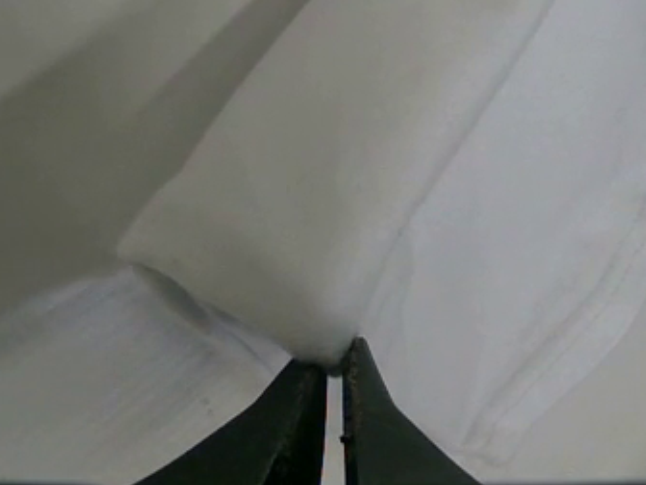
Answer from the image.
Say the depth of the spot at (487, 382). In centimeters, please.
25.1 cm
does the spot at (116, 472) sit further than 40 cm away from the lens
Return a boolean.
False
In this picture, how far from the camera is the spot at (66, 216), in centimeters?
14.9 cm
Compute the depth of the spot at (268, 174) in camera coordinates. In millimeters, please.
165 mm
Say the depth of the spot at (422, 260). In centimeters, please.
21.0 cm
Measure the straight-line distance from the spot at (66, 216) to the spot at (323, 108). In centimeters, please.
5.8 cm
